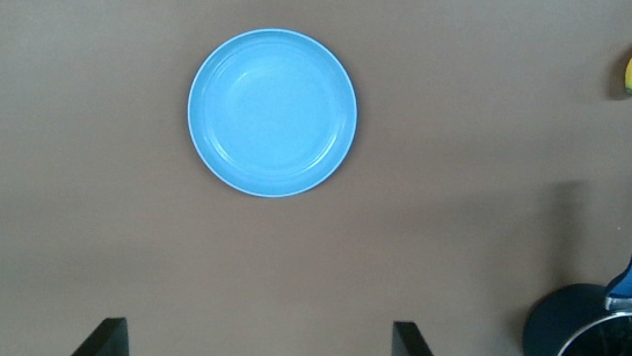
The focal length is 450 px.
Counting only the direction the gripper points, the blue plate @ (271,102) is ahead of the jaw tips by 394 mm.
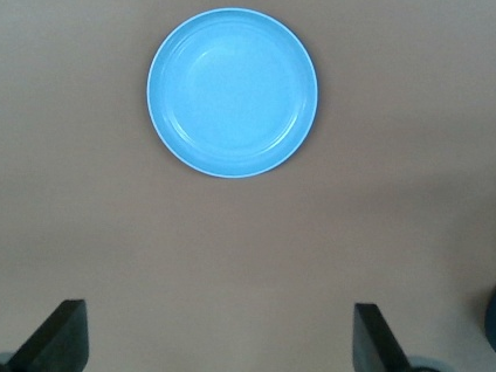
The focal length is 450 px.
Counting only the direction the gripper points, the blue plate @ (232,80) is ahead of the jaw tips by 394 mm.
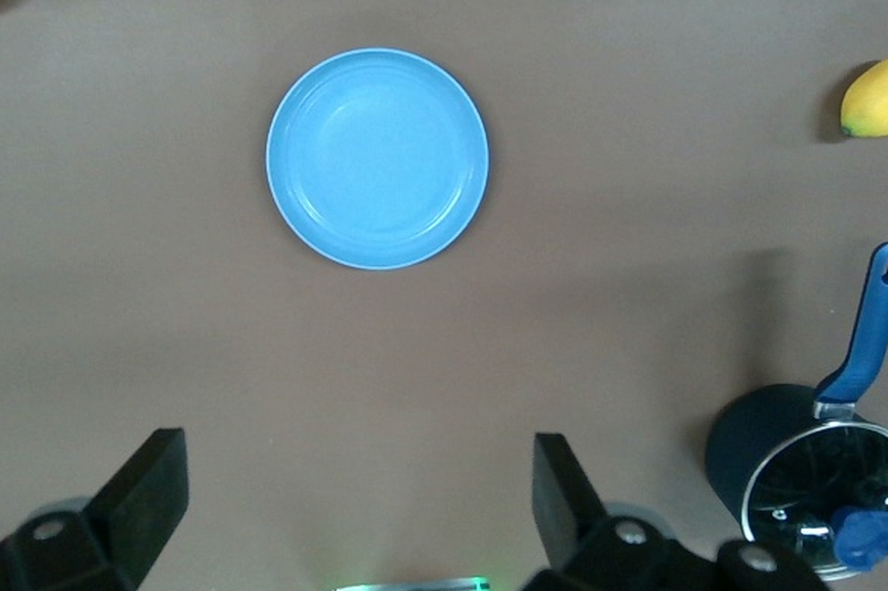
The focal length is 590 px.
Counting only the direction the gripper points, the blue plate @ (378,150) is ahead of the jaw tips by 395 mm.
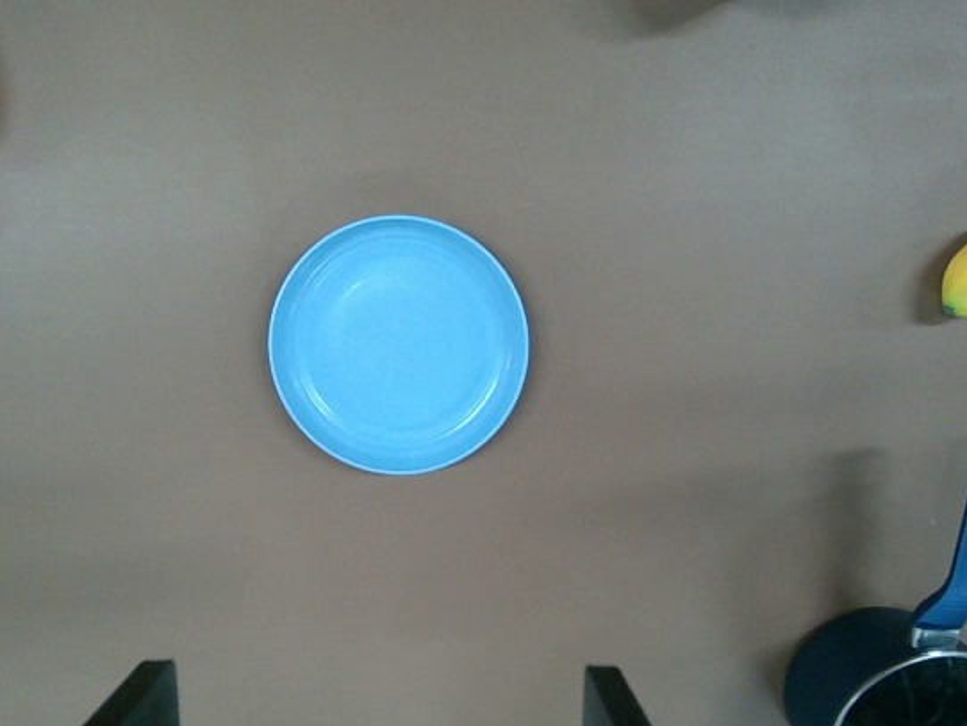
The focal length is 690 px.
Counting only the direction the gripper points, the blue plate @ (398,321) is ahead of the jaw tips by 394 mm.
